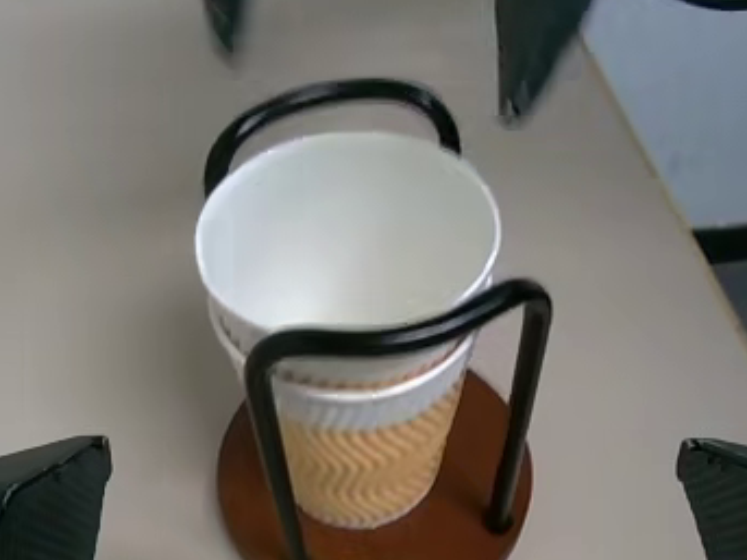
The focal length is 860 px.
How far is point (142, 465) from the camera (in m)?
0.31
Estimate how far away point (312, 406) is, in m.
0.20
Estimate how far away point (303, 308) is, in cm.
25.8
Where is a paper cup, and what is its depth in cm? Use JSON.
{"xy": [338, 229], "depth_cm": 24.3}
